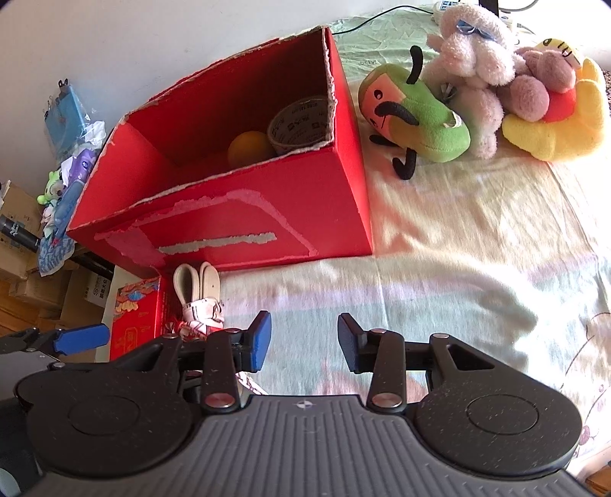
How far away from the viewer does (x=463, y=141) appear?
20.6cm

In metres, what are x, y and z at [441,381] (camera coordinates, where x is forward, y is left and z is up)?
(0.063, -0.036, -0.035)

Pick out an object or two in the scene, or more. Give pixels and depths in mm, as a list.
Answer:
- open red cardboard box (244,213): 188 mm
- red-and-white ribbon (202,311): 227 mm
- tape roll (300,124): 303 mm
- small red patterned box (137,317): 248 mm
- orange ball (250,146): 279 mm

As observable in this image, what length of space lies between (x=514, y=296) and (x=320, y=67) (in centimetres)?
28.6

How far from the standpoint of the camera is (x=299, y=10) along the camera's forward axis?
18.92 inches

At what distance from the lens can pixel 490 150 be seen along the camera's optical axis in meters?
0.213

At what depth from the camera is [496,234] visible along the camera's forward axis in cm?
20.5

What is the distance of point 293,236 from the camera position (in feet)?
0.707

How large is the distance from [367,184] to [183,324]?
21.5 cm

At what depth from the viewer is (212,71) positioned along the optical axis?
26.2cm

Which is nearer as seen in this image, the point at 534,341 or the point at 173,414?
the point at 173,414

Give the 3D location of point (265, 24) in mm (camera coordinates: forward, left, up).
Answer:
(515, 94, 526)

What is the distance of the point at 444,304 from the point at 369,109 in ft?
0.633

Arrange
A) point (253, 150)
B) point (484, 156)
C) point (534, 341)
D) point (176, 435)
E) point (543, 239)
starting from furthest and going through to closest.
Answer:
point (253, 150) > point (484, 156) > point (543, 239) > point (534, 341) > point (176, 435)

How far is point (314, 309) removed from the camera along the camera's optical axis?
0.238 meters

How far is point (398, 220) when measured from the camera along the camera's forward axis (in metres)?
0.245

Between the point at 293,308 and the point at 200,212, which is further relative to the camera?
the point at 293,308

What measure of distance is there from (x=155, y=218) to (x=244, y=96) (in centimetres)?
19.1
